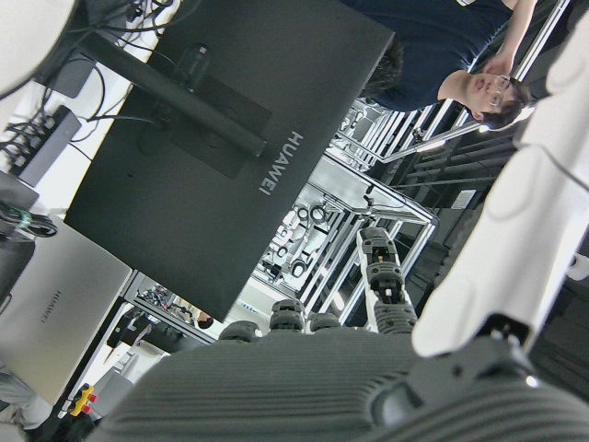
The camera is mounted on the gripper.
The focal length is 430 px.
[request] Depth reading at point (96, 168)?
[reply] 69.7 centimeters
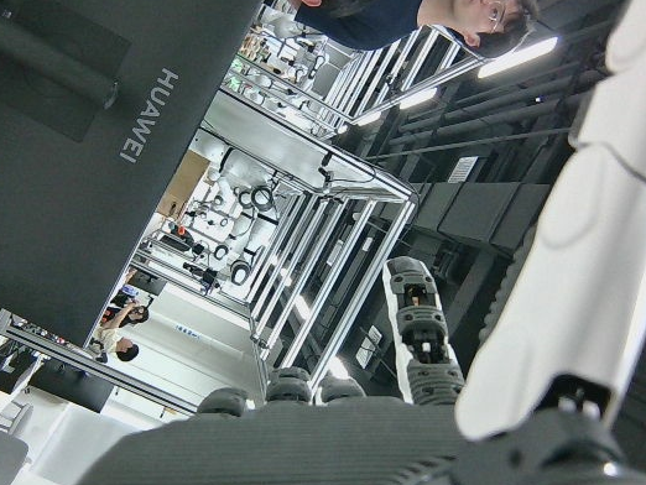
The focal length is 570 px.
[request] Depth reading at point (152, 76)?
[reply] 61.7 centimeters
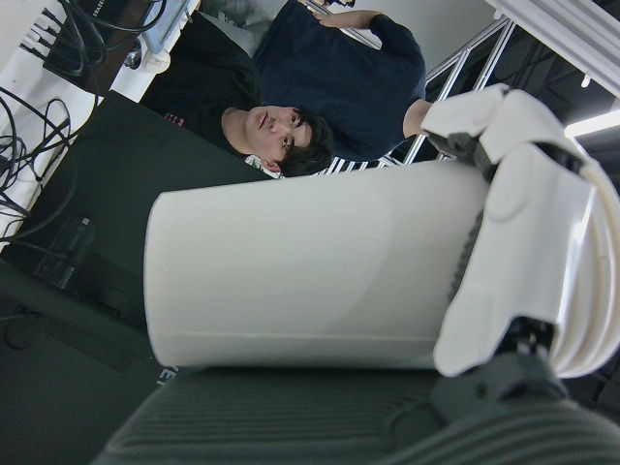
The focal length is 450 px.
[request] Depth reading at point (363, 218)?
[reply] 11.8 centimeters
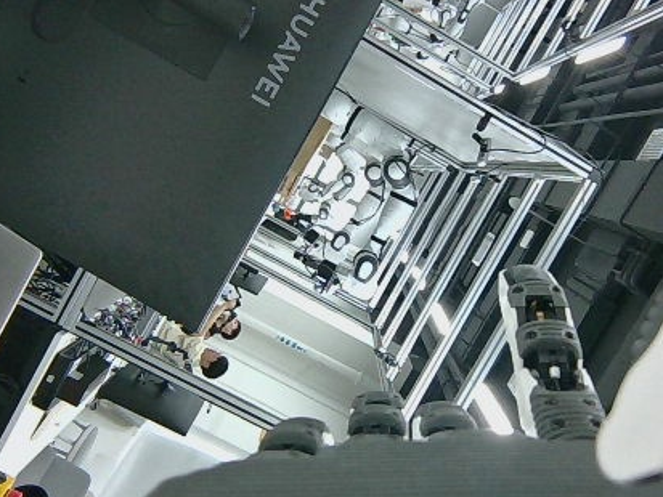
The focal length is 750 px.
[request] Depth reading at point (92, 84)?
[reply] 69.1 centimeters
